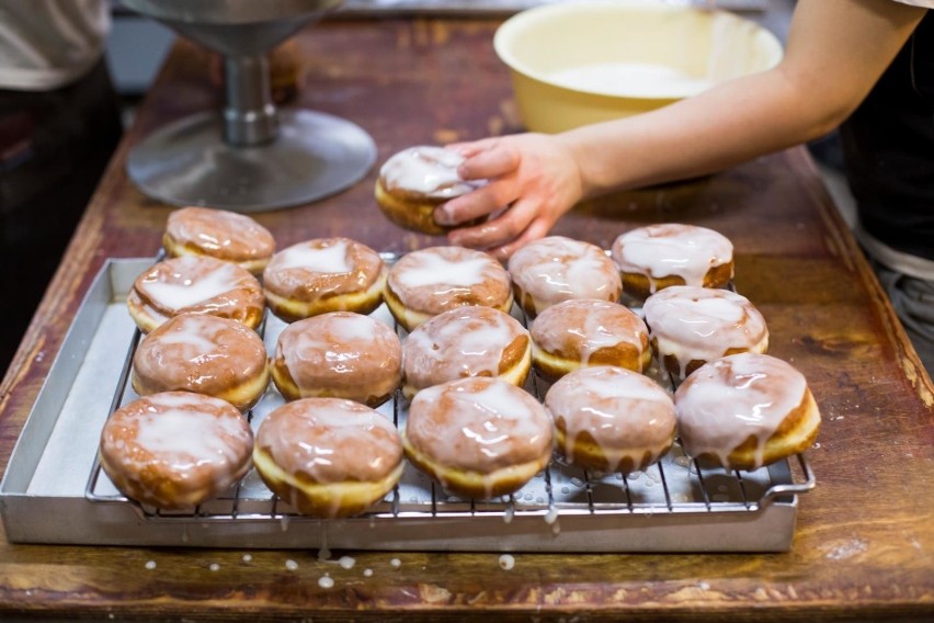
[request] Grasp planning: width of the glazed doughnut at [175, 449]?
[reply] 0.087 m.
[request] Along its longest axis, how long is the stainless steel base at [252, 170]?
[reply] 0.214 m.
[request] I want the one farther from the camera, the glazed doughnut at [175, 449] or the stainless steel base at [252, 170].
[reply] The stainless steel base.
